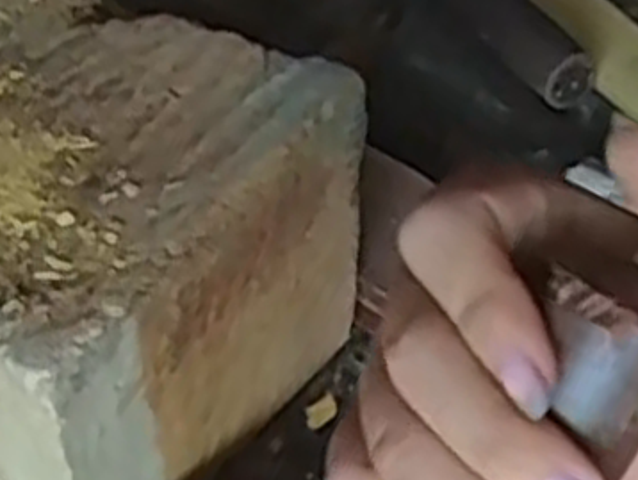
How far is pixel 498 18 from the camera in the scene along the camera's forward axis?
2.292 ft

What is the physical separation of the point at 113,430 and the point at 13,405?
0.035 metres

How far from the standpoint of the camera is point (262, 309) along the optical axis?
482mm

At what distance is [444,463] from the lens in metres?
0.241

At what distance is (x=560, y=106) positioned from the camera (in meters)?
0.669

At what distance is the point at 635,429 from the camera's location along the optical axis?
0.239 m

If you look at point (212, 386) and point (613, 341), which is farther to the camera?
point (212, 386)

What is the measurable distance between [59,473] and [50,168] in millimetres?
104

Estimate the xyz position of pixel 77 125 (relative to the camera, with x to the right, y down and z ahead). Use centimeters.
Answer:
(-8.6, -4.1, 45.2)

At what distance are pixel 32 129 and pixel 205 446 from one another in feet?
0.464

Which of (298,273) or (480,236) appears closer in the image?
(480,236)

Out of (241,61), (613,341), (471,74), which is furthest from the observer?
(471,74)

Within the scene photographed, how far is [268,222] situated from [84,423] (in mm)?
98

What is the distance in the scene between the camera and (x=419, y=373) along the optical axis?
24.3 cm

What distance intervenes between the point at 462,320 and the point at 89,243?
0.668 ft

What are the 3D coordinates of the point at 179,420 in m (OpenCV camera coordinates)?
(-0.052, 0.067, 0.470)

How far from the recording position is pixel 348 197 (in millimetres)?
500

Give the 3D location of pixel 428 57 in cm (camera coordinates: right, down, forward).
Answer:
(6.0, -9.9, 69.6)

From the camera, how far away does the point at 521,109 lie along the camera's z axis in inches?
26.61

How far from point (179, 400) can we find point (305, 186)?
3.57 inches

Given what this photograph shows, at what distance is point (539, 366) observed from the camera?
0.758 feet

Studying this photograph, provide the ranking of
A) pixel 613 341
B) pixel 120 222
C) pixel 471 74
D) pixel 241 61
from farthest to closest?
pixel 471 74 → pixel 241 61 → pixel 120 222 → pixel 613 341

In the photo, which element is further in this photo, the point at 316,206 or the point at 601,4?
the point at 601,4
